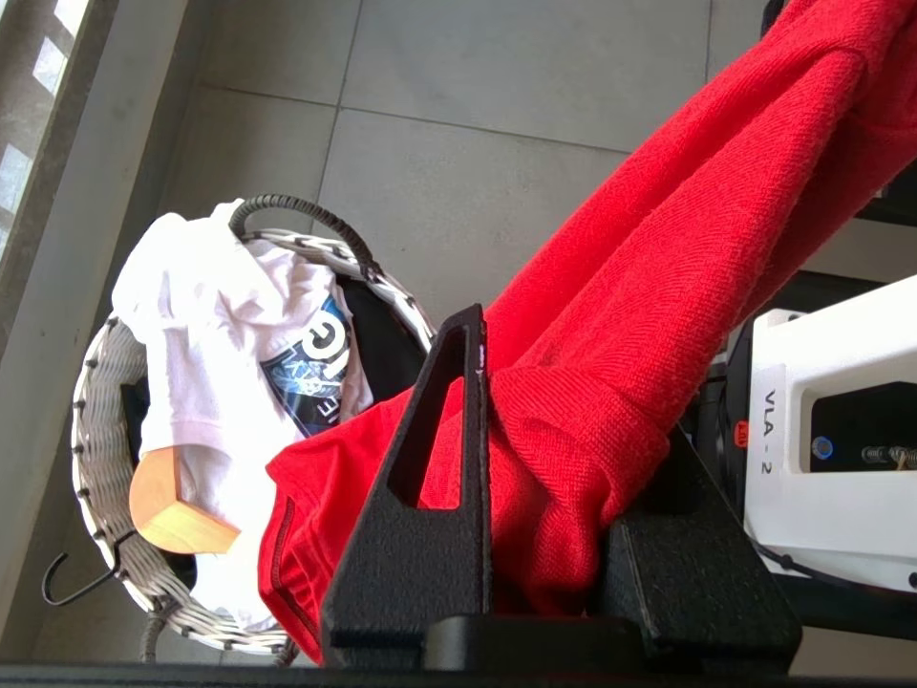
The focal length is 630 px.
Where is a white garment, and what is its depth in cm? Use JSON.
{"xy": [235, 313], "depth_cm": 58.8}
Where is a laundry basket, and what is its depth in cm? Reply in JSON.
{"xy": [116, 366], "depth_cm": 60.1}
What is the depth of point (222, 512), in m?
0.574
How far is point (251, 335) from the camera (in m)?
0.593
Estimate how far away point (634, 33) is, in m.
1.079
